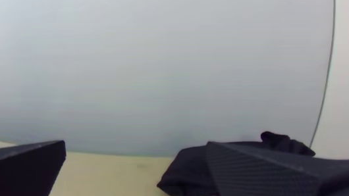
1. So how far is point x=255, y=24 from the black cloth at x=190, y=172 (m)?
0.430
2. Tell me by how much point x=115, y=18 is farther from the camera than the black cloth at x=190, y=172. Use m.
0.132
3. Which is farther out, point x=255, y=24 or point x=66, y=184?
point x=255, y=24
